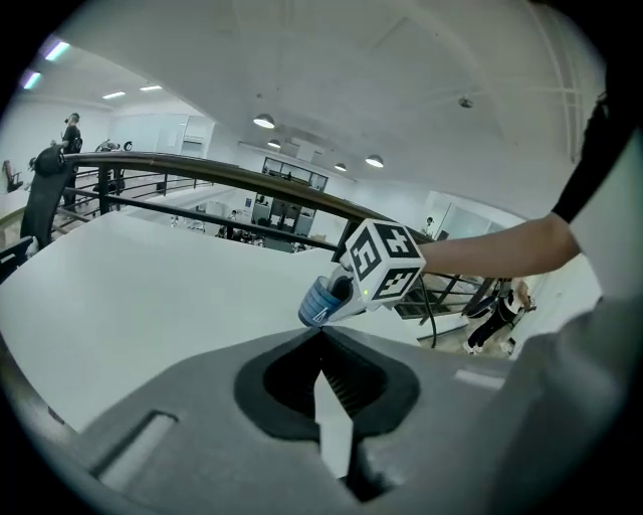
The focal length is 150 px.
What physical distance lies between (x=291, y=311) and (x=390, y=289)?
24.2 centimetres

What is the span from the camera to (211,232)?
4.224 meters

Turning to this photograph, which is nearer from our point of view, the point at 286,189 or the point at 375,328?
the point at 375,328

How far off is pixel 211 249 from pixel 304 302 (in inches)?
14.04

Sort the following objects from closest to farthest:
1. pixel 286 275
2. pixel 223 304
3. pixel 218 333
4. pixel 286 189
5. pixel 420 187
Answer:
pixel 218 333
pixel 223 304
pixel 286 275
pixel 286 189
pixel 420 187

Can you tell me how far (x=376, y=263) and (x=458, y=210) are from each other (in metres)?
5.909

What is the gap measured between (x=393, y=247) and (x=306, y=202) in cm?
51.5

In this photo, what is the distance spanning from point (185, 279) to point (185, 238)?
0.218 meters

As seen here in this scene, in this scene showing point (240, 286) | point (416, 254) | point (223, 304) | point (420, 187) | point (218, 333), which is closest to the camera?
point (416, 254)

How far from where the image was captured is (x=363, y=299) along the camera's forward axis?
18.7cm

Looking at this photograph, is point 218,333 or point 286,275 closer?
point 218,333

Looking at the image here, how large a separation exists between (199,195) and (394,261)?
4.923 metres

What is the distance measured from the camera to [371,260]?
17.7 cm

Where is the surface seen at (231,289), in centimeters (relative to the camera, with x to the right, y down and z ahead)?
(-21.4, 8.0, 32.9)

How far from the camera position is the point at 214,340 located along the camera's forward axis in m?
0.211

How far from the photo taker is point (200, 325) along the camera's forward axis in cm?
22.1

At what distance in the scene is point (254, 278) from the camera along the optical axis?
396 mm

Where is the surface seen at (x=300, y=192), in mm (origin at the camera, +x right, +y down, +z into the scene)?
(-81, -252, 578)

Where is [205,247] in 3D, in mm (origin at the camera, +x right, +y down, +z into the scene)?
(-371, -25, 418)

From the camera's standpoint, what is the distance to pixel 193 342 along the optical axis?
0.189 meters

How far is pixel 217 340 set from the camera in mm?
214

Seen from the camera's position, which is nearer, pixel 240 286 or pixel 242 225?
pixel 240 286

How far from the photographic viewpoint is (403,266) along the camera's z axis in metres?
0.161
